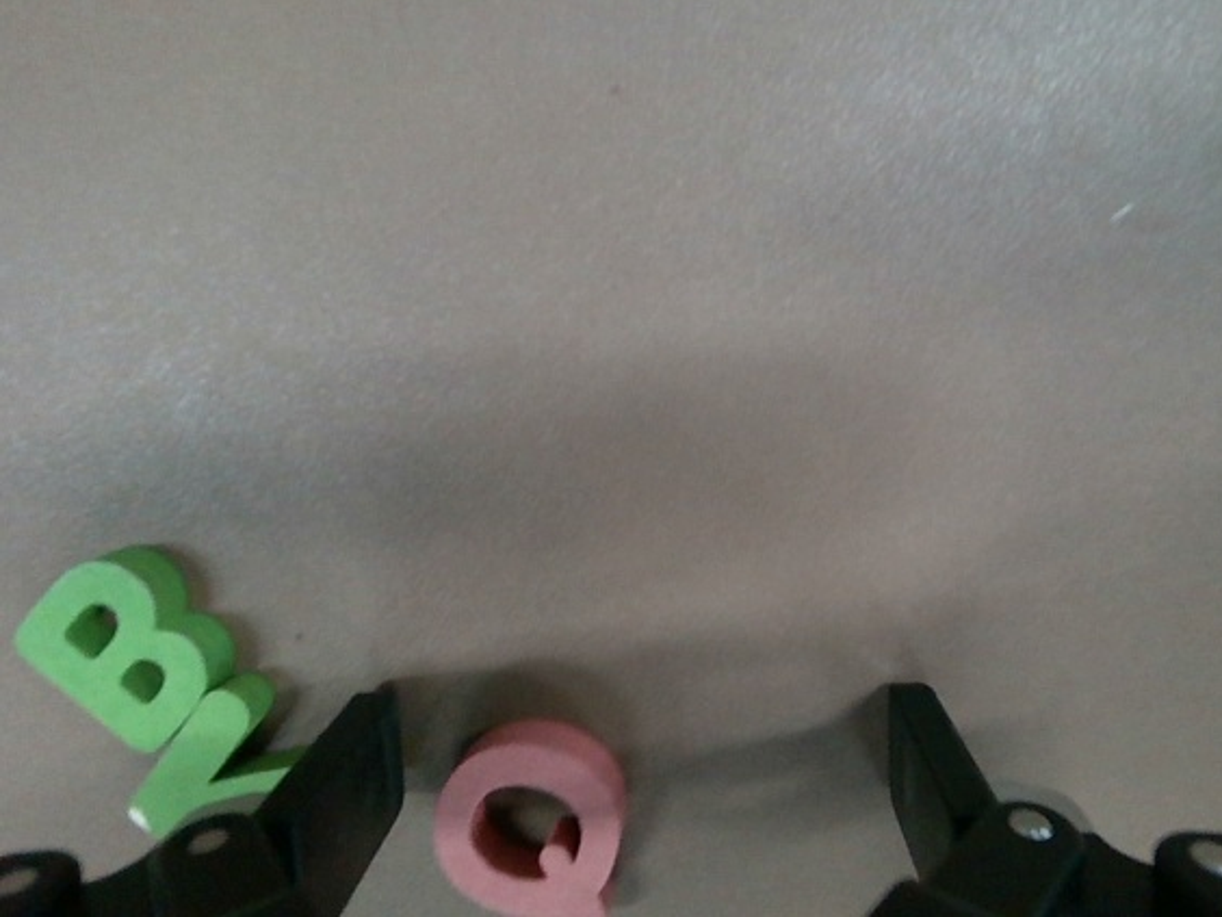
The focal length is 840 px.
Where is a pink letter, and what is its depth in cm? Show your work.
Position in the image: (560, 879)
Edges: (436, 818), (622, 818)
Size in the image = 622 − 436 = 186 px
Physical size ≈ 3.2 cm
Depth = focal length × physical size ÷ size in the image = 840 × 3.2 ÷ 186 = 14.5 cm
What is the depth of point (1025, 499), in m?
0.138
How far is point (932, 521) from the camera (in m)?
0.139
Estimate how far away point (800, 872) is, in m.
0.148
